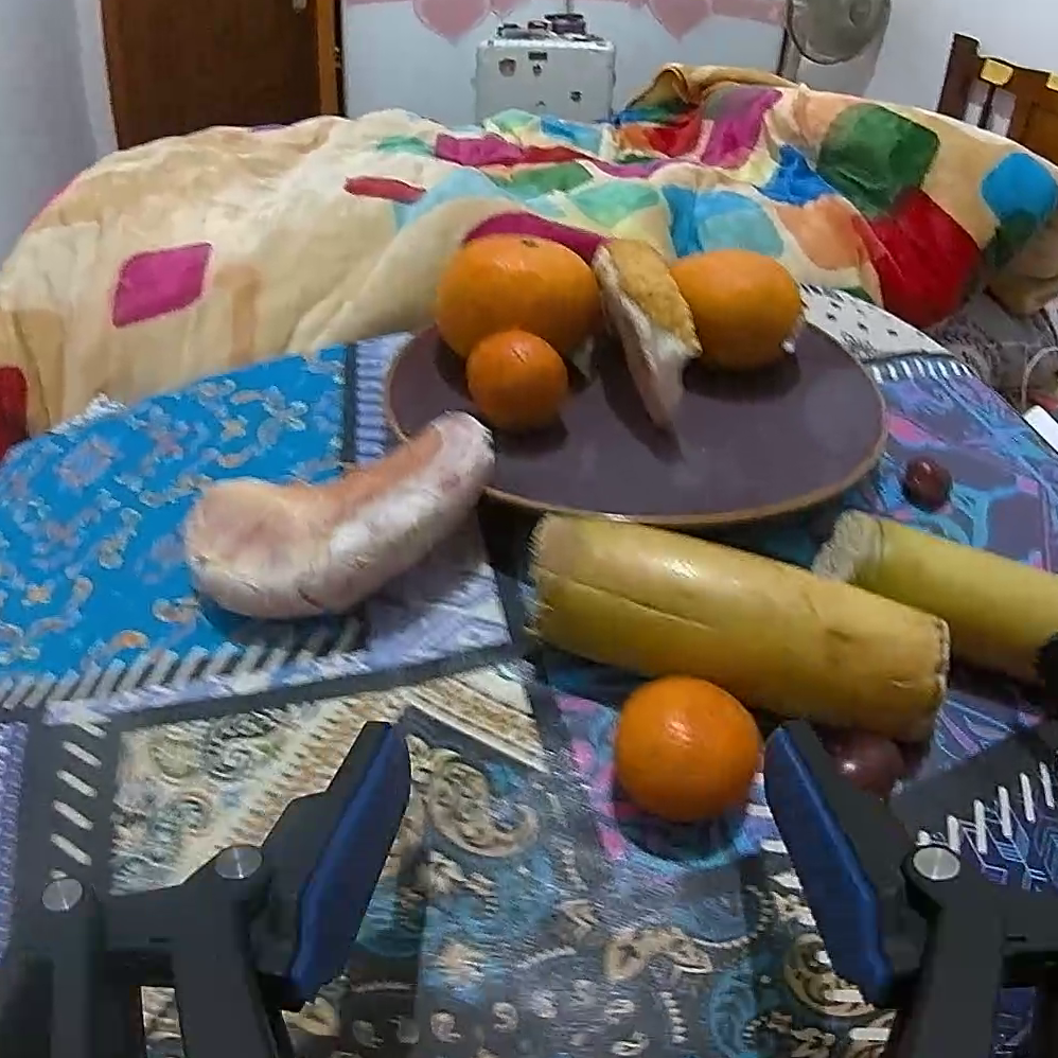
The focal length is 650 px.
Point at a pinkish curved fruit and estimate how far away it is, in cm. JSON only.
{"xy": [334, 544], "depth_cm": 16.4}
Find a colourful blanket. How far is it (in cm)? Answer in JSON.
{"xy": [398, 191], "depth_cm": 53.8}
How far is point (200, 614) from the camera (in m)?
0.178
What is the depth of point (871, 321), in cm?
32.9
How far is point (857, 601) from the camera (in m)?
0.145
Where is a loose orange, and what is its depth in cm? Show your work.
Location: (687, 747)
Edge pixels: (672, 820), (700, 680)
Size in the image = sqrt((700 - 672)^2 + (820 - 680)^2) = 143 px
True size: about 3.1 cm
Distance = focal length * true size / size in the image = 650 * 3.1 / 143 = 14.1 cm
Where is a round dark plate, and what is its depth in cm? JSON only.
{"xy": [756, 455], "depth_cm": 23.0}
